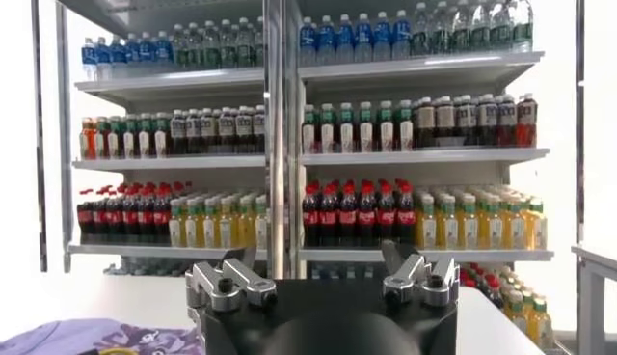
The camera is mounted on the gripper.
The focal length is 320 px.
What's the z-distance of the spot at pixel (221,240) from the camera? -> From the lens, the spot at pixel (221,240) is about 1.25 m away.
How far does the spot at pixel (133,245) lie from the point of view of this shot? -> Relative to the camera, the spot at pixel (133,245) sits at a depth of 1.29 m.
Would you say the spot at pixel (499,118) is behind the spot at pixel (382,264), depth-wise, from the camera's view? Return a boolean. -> False
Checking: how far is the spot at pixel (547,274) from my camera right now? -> The z-distance from the camera to the spot at pixel (547,274) is 1.36 m.
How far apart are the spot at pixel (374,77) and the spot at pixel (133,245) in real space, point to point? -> The real-world distance between the spot at pixel (374,77) and the spot at pixel (133,245) is approximately 1.18 m.
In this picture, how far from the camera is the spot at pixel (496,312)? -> The depth of the spot at pixel (496,312) is 0.51 m.
